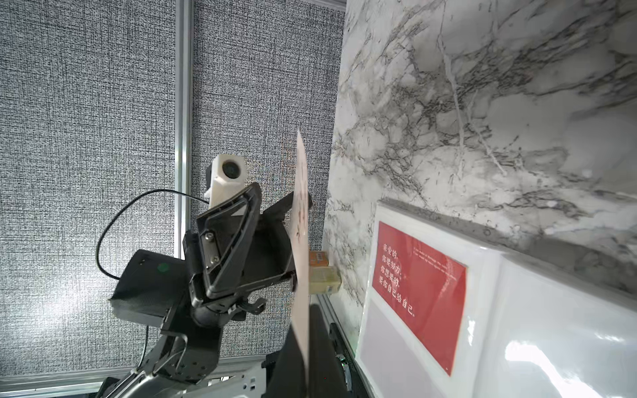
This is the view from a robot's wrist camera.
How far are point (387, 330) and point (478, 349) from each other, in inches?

5.7

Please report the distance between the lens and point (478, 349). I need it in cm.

17.9

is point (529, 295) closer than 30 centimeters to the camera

yep

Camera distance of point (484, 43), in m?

0.205

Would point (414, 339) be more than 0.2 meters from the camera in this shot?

yep

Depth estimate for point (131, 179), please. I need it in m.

0.569

